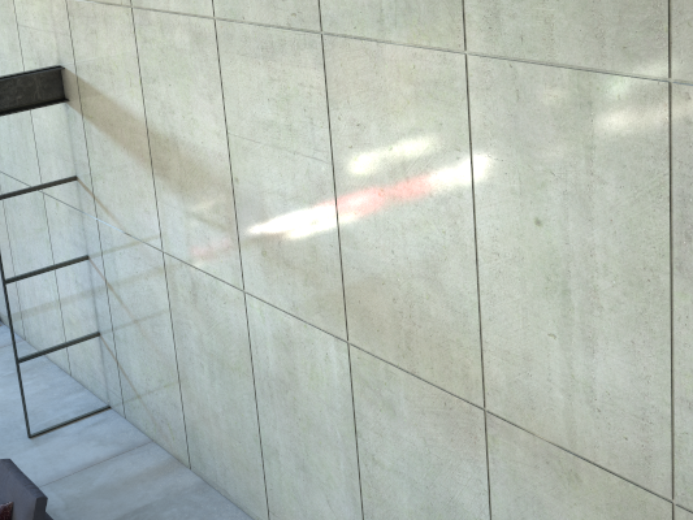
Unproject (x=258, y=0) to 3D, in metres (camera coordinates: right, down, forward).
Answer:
(-0.64, -1.88, 8.11)

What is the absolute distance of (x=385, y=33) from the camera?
7.07 meters

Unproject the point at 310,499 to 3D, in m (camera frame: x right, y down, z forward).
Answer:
(-0.30, 1.94, 9.53)

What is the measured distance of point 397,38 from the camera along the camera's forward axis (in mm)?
6993

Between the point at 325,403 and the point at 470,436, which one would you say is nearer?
the point at 470,436

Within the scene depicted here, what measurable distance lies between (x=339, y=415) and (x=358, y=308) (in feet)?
3.37

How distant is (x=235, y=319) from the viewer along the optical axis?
973 centimetres

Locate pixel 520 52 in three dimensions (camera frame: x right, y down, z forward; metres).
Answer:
(0.95, -1.13, 6.20)

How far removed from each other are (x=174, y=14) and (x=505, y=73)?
12.3ft

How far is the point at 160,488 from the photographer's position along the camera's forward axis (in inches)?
437

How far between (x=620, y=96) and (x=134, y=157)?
5.81 metres

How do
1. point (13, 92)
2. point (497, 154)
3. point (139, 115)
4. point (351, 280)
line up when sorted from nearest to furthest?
point (497, 154) < point (351, 280) < point (139, 115) < point (13, 92)

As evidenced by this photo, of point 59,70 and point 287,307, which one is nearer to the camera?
point 287,307

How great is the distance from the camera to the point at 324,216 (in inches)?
323

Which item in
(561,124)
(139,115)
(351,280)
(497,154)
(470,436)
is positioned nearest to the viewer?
(561,124)

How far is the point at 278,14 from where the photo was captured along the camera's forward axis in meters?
7.95

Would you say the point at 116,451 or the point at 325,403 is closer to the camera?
the point at 325,403

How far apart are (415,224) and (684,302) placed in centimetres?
203

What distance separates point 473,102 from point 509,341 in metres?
1.46

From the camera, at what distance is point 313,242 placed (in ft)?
27.6

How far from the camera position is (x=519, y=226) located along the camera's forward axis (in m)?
6.61

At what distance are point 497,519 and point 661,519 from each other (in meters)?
1.40

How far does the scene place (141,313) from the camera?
1132 centimetres
